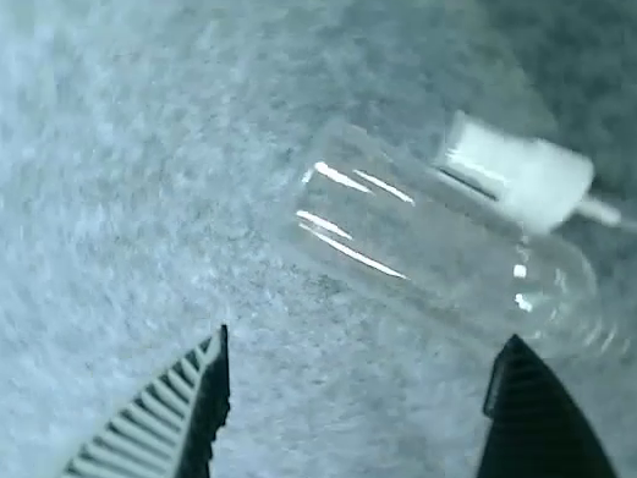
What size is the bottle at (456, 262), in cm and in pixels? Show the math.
Real size ≈ 12.3 cm
Edges: (301, 179), (614, 346)
Apparent size = √((614 − 301)² + (346 − 179)²) = 355 px
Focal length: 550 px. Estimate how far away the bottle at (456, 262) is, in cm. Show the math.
Depth = focal length × real size ÷ apparent size = 550 × 12.3 ÷ 355 = 19.1 cm
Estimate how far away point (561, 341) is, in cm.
19.3
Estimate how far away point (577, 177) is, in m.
0.167
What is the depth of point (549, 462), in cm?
8.7
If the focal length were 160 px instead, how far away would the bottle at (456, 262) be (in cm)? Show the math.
Depth = focal length × real size ÷ apparent size = 160 × 12.3 ÷ 355 = 5.5 cm
